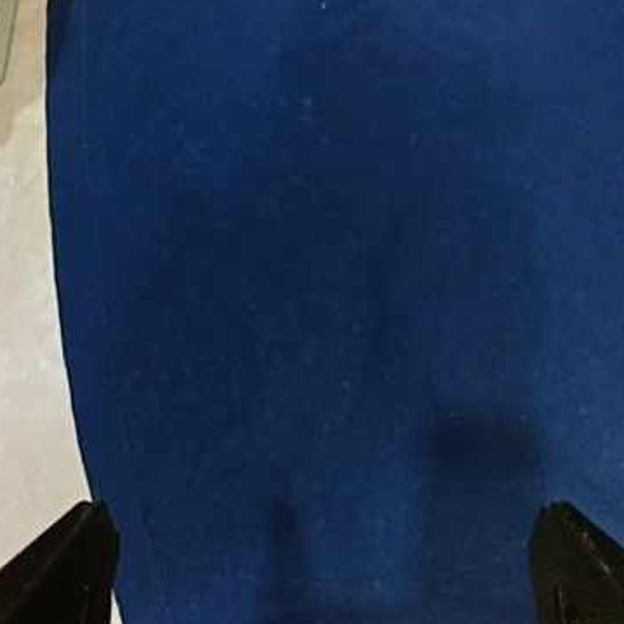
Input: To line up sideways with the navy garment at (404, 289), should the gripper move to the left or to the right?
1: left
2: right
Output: 2
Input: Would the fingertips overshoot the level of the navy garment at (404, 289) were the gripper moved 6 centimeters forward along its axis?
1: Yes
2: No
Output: 2
